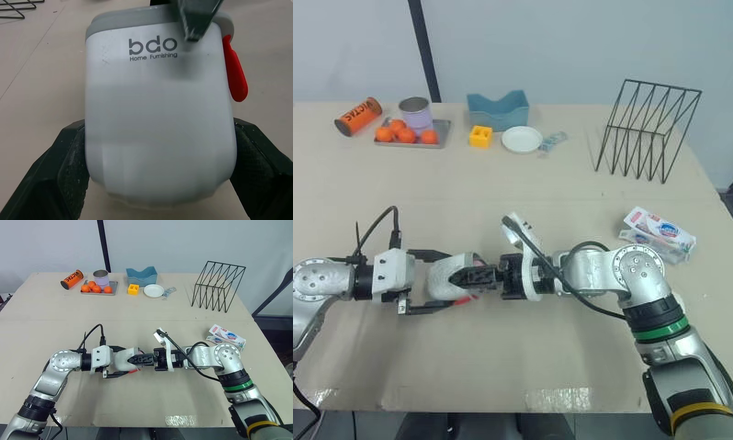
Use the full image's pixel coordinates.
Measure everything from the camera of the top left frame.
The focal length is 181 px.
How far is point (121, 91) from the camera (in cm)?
6.9
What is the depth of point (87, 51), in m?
0.079
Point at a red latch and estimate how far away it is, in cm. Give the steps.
Position in the image: (235, 75)
Edges: (224, 36), (242, 101)
Span in the image = sqrt((242 - 224)**2 + (101 - 36)**2) = 67 px
Real span ~ 3.2 cm
Depth = focal length * real span / span in the image = 181 * 3.2 / 67 = 8.6 cm
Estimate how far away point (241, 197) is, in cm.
7.1
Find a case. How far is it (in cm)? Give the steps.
Position in the image: (158, 115)
Edges: (85, 107), (230, 103)
Span in the image = sqrt((230 - 85)**2 + (107 - 103)**2) = 145 px
Real span ~ 5.7 cm
Depth = focal length * real span / span in the image = 181 * 5.7 / 145 = 7.1 cm
